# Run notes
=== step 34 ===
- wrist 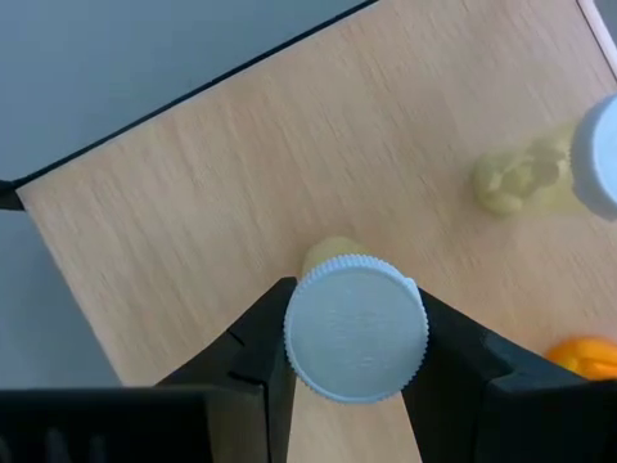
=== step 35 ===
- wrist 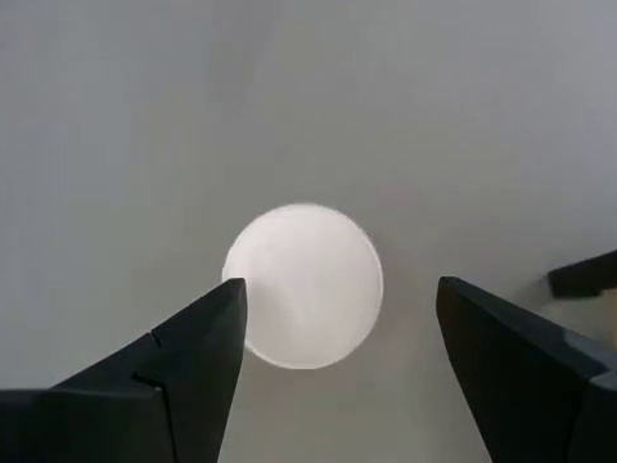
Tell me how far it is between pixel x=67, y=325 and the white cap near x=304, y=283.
136 millimetres
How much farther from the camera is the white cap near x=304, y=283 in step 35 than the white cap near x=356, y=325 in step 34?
40 millimetres
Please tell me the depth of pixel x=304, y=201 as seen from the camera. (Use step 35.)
187 millimetres
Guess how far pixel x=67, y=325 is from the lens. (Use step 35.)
189 millimetres
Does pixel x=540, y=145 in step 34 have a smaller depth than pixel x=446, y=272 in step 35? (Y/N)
Y
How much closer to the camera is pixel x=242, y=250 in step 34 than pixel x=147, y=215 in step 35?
57 millimetres
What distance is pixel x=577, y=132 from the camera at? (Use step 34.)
82 millimetres
